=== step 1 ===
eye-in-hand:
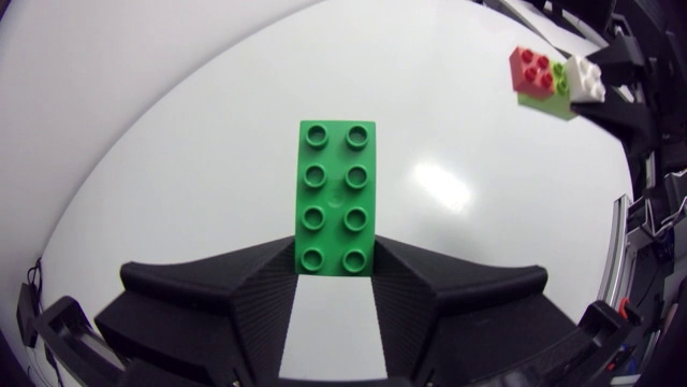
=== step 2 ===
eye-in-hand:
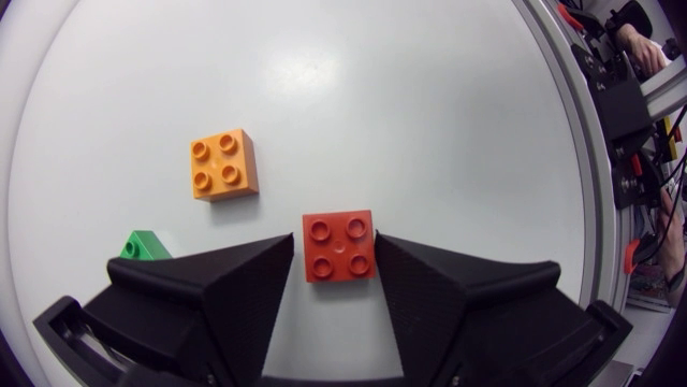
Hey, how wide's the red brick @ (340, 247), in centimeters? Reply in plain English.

About 3.5 cm across.

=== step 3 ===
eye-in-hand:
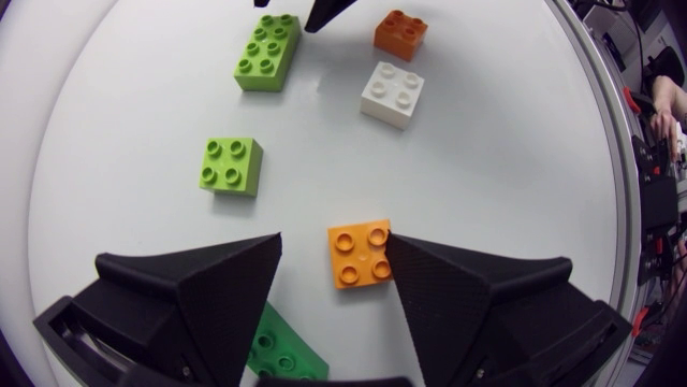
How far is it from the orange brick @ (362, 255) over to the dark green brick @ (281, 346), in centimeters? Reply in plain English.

Close to 6.6 cm.

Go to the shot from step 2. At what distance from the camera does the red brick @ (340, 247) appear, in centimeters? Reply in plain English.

Somewhere near 11.4 cm.

